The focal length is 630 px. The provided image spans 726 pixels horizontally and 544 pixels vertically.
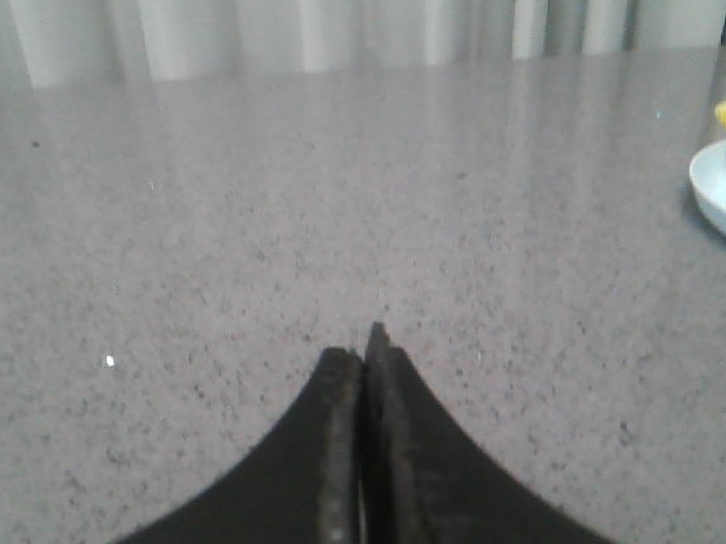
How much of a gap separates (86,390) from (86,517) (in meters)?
0.064

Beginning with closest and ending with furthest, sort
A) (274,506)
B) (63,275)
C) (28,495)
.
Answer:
(274,506)
(28,495)
(63,275)

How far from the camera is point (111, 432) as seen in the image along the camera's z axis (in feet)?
0.761

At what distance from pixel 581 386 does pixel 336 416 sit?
0.171 meters

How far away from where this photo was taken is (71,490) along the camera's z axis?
0.210m

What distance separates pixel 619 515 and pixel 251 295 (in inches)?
7.21

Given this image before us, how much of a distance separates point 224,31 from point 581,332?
1.899 feet

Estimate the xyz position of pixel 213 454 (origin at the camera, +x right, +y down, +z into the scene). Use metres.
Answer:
(-0.051, 0.062, 0.219)

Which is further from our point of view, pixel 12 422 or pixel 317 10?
pixel 317 10

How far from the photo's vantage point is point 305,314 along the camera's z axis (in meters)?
0.289

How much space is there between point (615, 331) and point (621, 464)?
74mm

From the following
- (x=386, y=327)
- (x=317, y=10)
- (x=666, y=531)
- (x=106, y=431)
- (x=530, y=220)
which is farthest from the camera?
(x=317, y=10)

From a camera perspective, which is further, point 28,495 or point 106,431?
point 106,431

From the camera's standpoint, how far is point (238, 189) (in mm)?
418

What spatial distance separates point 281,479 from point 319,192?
1.128 ft

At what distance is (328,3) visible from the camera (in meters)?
0.681

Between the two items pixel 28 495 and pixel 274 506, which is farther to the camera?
pixel 28 495

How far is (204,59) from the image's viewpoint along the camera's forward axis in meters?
0.706

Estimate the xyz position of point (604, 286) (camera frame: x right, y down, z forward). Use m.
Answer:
(0.112, 0.007, 0.295)

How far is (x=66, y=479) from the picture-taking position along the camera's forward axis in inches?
8.44

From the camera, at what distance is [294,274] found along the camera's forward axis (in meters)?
0.320

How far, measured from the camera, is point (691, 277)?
0.979ft

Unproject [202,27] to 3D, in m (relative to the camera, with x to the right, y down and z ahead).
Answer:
(-0.176, -0.269, 0.690)
